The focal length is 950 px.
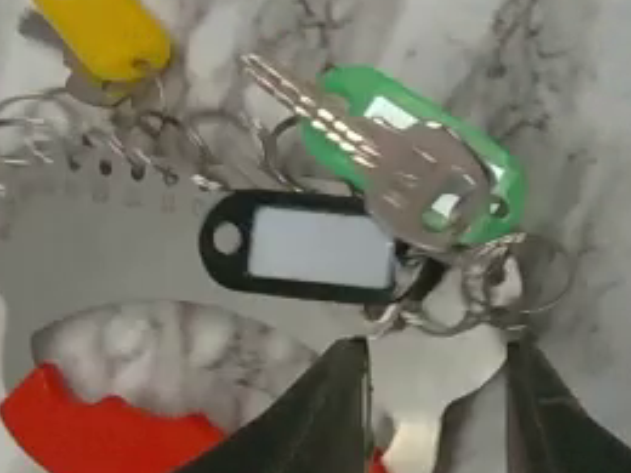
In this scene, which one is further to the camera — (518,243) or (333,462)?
(518,243)

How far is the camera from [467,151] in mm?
171

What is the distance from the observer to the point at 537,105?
21.2cm

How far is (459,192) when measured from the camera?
17.0 cm

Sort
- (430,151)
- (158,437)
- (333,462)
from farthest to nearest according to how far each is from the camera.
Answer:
1. (158,437)
2. (430,151)
3. (333,462)

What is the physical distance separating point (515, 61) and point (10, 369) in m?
0.156

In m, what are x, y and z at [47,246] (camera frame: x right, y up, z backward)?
(-0.070, -0.003, -0.270)

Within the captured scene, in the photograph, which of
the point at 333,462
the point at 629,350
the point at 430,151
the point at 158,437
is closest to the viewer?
the point at 333,462

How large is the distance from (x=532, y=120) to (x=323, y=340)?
0.071m

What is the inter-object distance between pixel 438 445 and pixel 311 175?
7.2 cm

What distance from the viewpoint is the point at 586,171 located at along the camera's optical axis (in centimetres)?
20.5

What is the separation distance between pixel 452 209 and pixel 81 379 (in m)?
0.128

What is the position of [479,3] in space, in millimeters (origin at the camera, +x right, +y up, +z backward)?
(39, 55, -223)

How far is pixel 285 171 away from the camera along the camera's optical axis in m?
0.239

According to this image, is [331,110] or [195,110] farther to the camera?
[195,110]

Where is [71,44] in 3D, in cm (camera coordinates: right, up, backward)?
(-6.2, 5.0, -26.0)

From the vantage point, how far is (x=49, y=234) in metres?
0.270

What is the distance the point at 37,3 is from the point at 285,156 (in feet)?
0.269

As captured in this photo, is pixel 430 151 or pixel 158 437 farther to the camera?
pixel 158 437

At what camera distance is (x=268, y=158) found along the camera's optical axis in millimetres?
240

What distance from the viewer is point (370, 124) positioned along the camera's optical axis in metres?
0.174

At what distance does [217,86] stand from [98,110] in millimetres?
37

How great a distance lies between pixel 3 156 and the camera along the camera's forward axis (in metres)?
0.282
